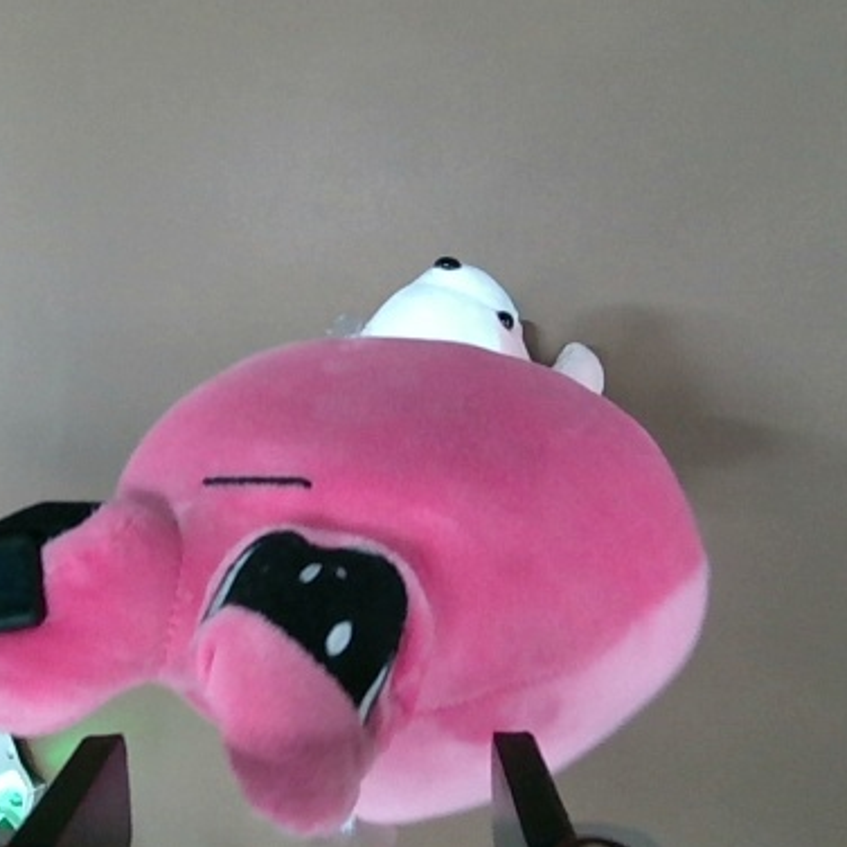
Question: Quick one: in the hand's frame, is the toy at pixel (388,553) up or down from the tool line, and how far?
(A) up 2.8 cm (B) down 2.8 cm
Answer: (A) up 2.8 cm

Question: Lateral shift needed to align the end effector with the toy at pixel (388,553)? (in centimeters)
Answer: right 1.7 cm

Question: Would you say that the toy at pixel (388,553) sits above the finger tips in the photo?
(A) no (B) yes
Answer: (B) yes

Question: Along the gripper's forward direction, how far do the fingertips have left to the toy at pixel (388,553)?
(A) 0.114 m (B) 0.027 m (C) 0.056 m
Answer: (C) 0.056 m

